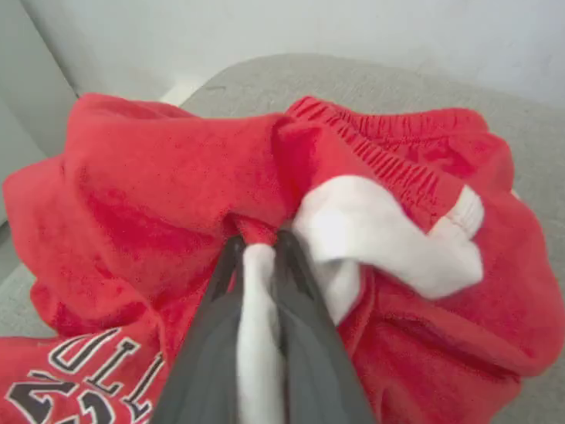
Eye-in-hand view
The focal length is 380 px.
> Determine the additional camera distance of the surface at (x=49, y=91) over the surface at (x=157, y=22). Report lengths in millimetres. A rough figure will do.
209 mm.
> Determine the additional camera distance of the surface at (x=43, y=144) over the surface at (x=361, y=1). Report lengths in millimetres. A rough figure will do.
369 mm.
> Determine the additional camera distance of the surface at (x=49, y=83) over the surface at (x=336, y=39). Report lengths in millimetres. A rough figure will do.
315 mm.
> How far apart are the surface at (x=49, y=83) and the surface at (x=157, y=22) in real space, point to point (millimetres)? A rough figure will do.
347 mm.
> Using depth, how far is the surface at (x=43, y=144) from the surface at (x=11, y=33) (millimetres)? A rough figure will do.
205 mm.
> Could you work out the distance between the surface at (x=336, y=39) and the surface at (x=361, y=1) (millimetres)? A rough figure will do.
51 mm.
